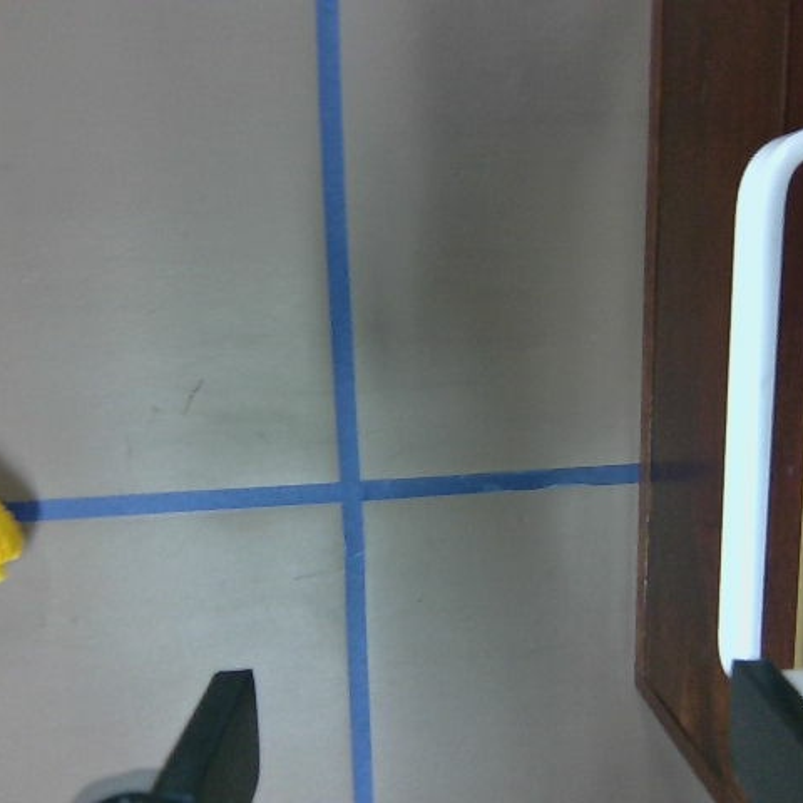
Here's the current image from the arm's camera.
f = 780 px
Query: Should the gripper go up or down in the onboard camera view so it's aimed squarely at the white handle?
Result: Up.
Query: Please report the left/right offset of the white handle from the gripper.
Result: Right by 7.8cm.
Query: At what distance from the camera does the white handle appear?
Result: 20.7cm.
